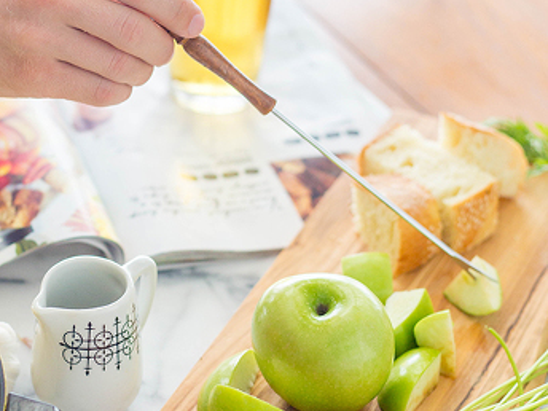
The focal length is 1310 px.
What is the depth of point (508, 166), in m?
0.809
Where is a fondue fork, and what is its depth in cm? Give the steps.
Location: (270, 105)
Edge pixels: (177, 39), (489, 277)
Span in the image = √((489 − 177)² + (277 − 39)²) = 392 px
Actual span ≈ 20.0 cm
Depth = focal length × actual span ÷ span in the image = 1310 × 20.0 ÷ 392 = 66.8 cm
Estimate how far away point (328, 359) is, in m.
0.633
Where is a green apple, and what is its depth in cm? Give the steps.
Location: (322, 343)
Edge pixels: (274, 284), (370, 399)
Span in the image = √((370 − 274)² + (399 − 284)²) = 150 px
Actual span ≈ 7.3 cm
Depth = focal length × actual span ÷ span in the image = 1310 × 7.3 ÷ 150 = 63.8 cm
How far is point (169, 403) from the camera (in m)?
0.676
